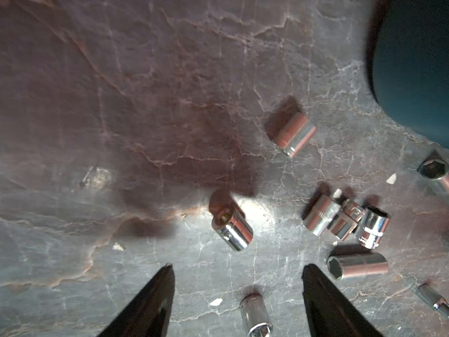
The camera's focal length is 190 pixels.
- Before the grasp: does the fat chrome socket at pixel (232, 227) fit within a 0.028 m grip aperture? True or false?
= true
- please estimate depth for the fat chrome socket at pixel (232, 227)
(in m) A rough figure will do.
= 0.10
